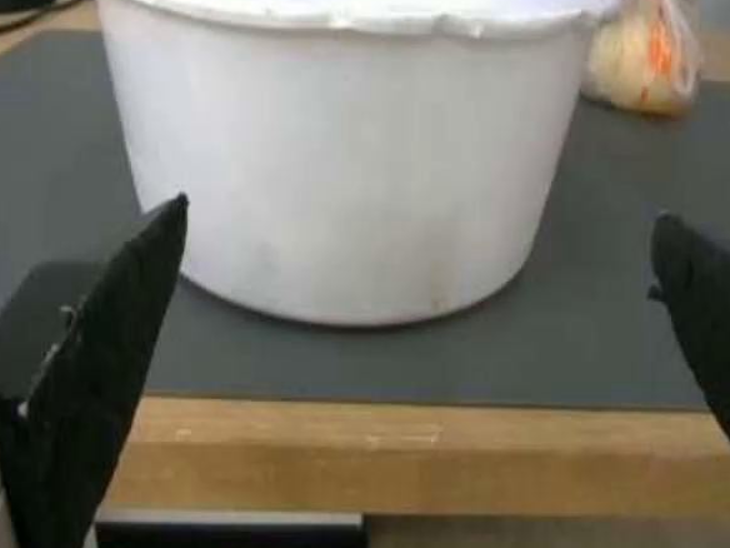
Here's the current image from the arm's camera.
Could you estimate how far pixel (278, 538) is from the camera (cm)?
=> 113.2 centimeters.
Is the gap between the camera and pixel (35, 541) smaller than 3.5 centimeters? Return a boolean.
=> False
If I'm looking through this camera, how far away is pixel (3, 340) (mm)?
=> 85 millimeters.
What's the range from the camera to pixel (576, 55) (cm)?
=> 21.1 centimeters.
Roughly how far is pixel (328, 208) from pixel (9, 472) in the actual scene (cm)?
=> 12.9 centimeters.
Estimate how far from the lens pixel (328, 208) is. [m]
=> 0.198 meters.
